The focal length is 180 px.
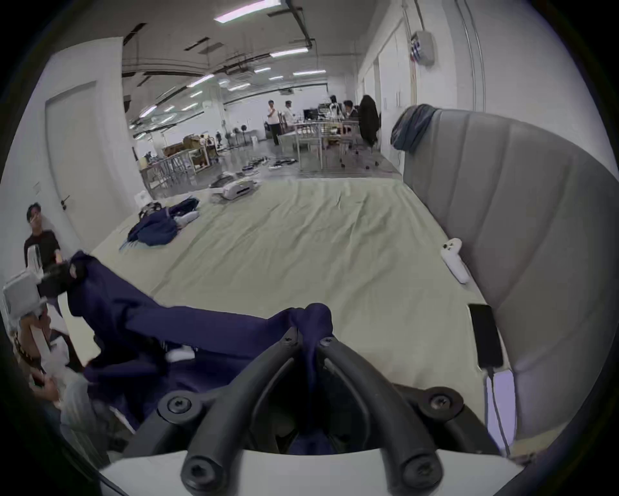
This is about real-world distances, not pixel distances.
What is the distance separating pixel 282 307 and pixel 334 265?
154 mm

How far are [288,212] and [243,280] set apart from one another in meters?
0.323

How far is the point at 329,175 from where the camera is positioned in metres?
2.497

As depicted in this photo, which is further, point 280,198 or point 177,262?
point 280,198

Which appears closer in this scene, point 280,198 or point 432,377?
point 432,377

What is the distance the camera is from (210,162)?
15.961ft

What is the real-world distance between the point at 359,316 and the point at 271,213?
0.486 m

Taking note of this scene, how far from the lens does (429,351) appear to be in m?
0.241

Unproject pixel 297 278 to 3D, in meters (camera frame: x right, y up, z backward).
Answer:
(-0.026, -0.066, -0.405)

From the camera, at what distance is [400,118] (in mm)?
635

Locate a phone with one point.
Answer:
[485, 336]

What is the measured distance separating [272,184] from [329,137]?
2806 millimetres

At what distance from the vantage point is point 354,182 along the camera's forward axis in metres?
0.855

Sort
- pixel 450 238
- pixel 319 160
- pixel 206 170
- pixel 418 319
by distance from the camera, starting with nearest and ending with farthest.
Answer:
pixel 418 319, pixel 450 238, pixel 319 160, pixel 206 170

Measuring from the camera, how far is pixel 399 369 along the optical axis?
230mm

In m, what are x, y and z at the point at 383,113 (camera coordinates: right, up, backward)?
(1.528, 2.774, -2.902)

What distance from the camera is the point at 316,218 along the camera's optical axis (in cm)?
60.1

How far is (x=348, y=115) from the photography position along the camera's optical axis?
3.791 meters
